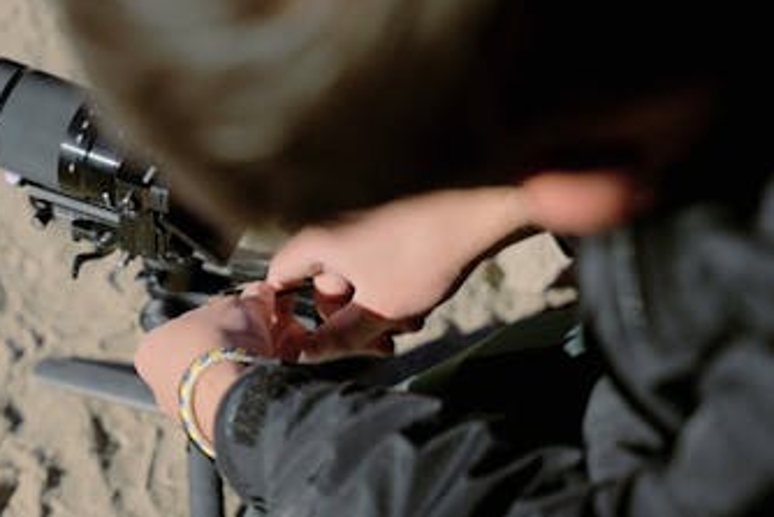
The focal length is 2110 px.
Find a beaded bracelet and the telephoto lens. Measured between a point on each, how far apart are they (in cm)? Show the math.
Beaded bracelet: pixel (191, 390), depth ~ 121.5 cm
Telephoto lens: pixel (33, 128), depth ~ 132.5 cm
Offset in the image plane ~ 18.3 cm
Depth offset = 132.5 - 121.5 = 11.0 cm
Distance = sqrt(offset in the image plane**2 + depth offset**2) = sqrt(18.3**2 + 11.0**2) = 21.4 cm
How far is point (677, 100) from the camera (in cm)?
87.4
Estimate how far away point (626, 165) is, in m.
0.90
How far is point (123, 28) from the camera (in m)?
0.87
